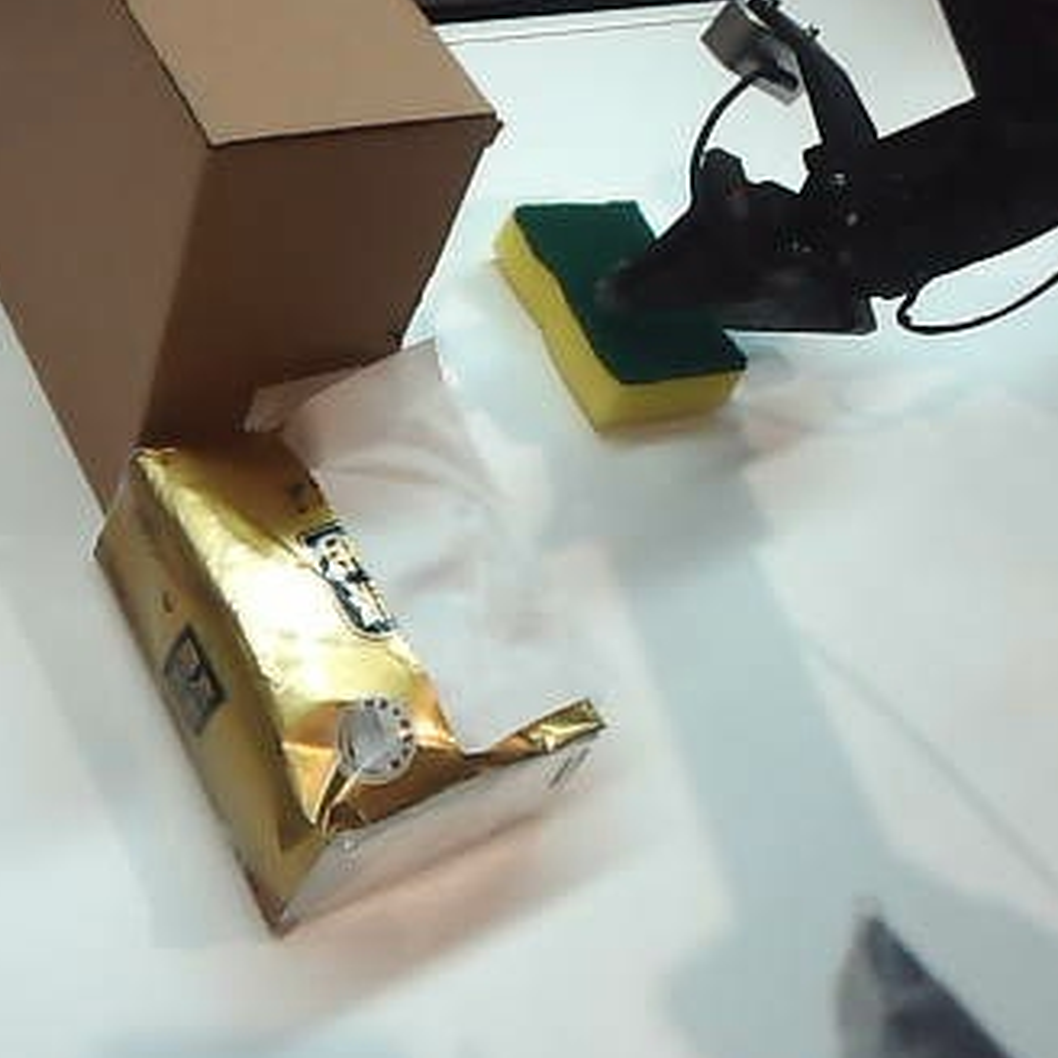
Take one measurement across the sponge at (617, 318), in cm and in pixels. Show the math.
True size ≈ 11.3 cm
Opposite edges: (535, 204), (686, 413)
Size in pixels = √((686 − 535)² + (413 − 204)²) = 258 px
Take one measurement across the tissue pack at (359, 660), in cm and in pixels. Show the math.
True size ≈ 13.6 cm
Opposite edges: (255, 437), (447, 849)
Size in pixels = √((447 − 255)² + (849 − 437)²) = 455 px
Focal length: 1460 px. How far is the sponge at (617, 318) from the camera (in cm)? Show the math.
Depth = focal length × true size ÷ size in pixels = 1460 × 11.3 ÷ 258 = 63.9 cm
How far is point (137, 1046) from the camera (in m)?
0.384
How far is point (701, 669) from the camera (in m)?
0.536
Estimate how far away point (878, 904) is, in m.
0.495
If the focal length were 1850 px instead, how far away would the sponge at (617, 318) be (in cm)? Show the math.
Depth = focal length × true size ÷ size in pixels = 1850 × 11.3 ÷ 258 = 81.0 cm
